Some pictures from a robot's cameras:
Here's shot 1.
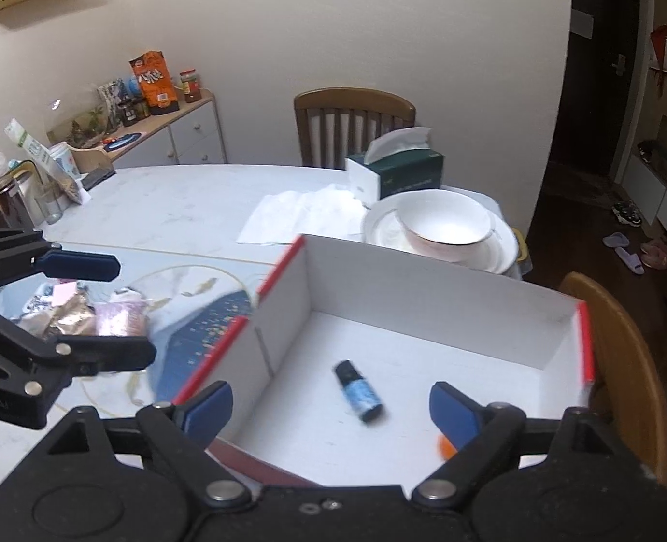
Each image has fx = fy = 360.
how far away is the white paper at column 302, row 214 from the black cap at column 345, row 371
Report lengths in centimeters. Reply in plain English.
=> The real-world distance between the black cap at column 345, row 371 and the white paper at column 302, row 214 is approximately 31.2 centimetres.
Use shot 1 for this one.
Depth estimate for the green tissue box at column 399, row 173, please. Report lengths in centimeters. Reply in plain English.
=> Measured from the camera, the green tissue box at column 399, row 173 is 54.4 centimetres away.
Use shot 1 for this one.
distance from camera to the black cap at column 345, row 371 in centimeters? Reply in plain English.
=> From the lens, the black cap at column 345, row 371 is about 32.9 centimetres away.
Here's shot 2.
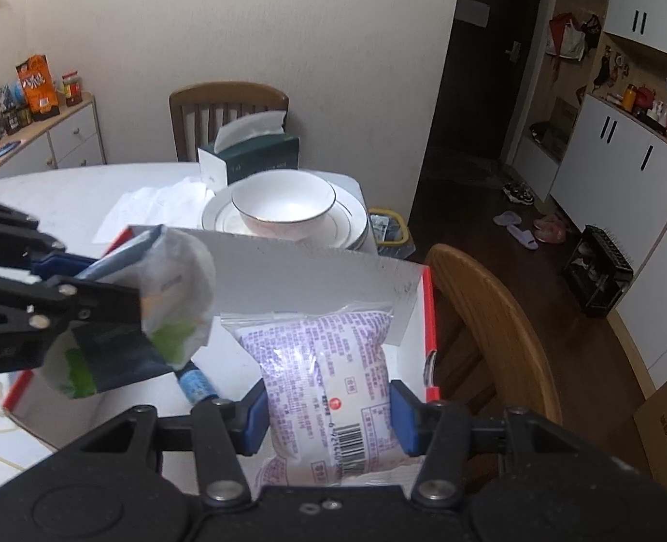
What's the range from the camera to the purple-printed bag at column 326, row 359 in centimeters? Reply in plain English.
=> The purple-printed bag at column 326, row 359 appears at a camera distance of 13.3 centimetres.
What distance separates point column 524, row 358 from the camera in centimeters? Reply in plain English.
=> Point column 524, row 358 has a depth from the camera of 33.5 centimetres.
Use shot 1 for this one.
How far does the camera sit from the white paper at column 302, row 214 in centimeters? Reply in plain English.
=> The camera depth at the white paper at column 302, row 214 is 57.3 centimetres.
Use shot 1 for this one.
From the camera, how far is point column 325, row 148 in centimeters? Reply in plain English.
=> Point column 325, row 148 appears at a camera distance of 133.7 centimetres.
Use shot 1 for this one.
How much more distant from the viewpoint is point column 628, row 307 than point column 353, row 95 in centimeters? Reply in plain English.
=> The depth gap between point column 353, row 95 and the farther point column 628, row 307 is 20.2 centimetres.
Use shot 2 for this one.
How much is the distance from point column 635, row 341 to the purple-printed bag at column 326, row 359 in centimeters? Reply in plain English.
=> From point column 635, row 341 to the purple-printed bag at column 326, row 359 it is 189.8 centimetres.
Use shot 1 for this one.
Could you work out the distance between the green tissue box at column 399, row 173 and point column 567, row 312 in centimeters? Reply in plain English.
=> In the real scene, the green tissue box at column 399, row 173 and point column 567, row 312 are separated by 34.3 centimetres, point to point.
